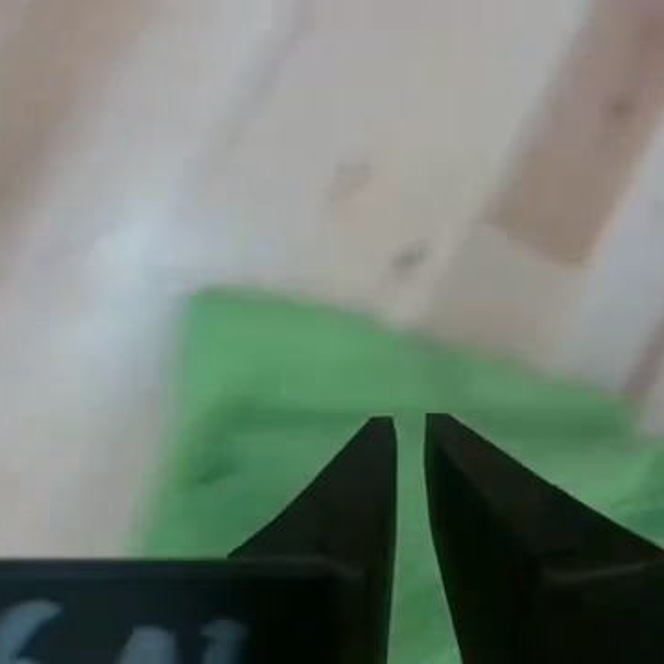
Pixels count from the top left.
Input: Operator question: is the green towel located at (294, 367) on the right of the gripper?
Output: No
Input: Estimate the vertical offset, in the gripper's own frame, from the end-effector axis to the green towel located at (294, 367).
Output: Down: 2.2 cm
